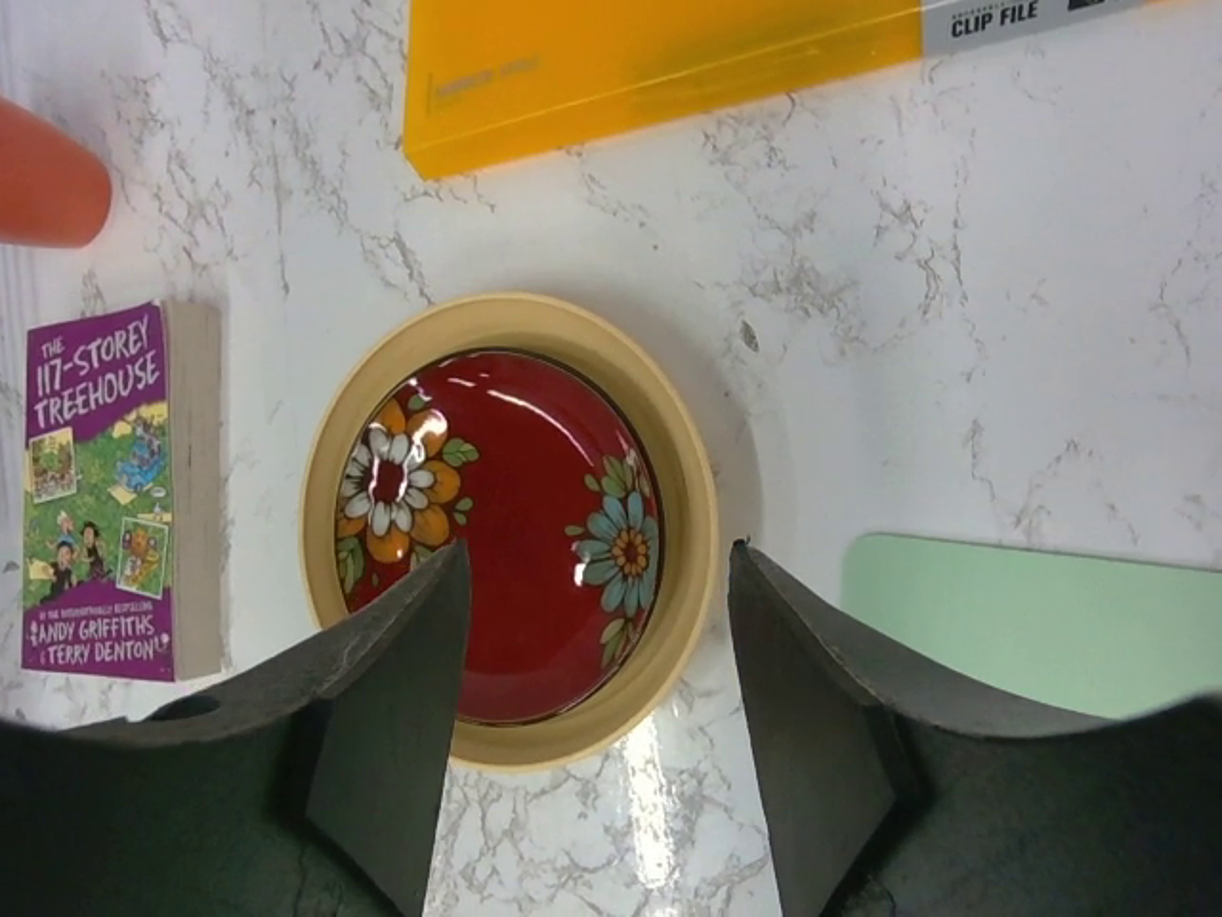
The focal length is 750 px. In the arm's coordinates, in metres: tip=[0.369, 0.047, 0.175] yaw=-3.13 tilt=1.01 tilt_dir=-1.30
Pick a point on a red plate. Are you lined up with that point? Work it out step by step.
Red plate: at (506, 545)
Going straight down, the gripper lands at: (750, 545)
Gap right in the picture ~ -0.103 m
Gap up in the picture ~ 0.000 m
Picture right, in the arm's axes = (cos(yaw), sin(yaw)) = (cos(-3.13), sin(-3.13)) = (-1.000, -0.012)
Picture up, in the arm's axes = (-sin(yaw), cos(yaw)) = (0.012, -1.000)
Move = gap right * picture right + gap up * picture up = -0.103 * (-1.000, -0.012) + 0.000 * (0.012, -1.000) = (0.103, 0.001) m
Target = tip + move = (0.369, 0.047) + (0.103, 0.001) = (0.472, 0.048) m
Distance to move = sqrt(0.103**2 + 0.001**2) = 0.103 m
Lined up (within 0.02 m)? 0.103 >= 0.02, so no
